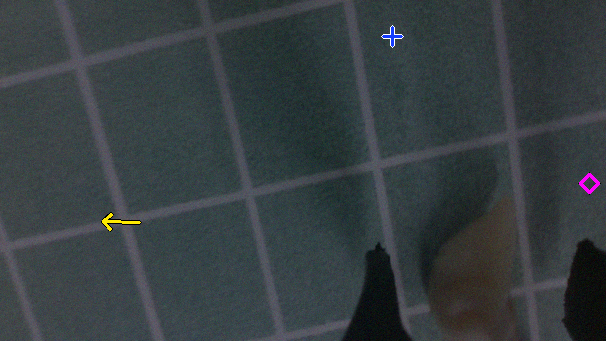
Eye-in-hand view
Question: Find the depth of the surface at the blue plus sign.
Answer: 12.4cm

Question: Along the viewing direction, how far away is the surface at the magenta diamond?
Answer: 13.0cm

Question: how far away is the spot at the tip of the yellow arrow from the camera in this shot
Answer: 13.4cm

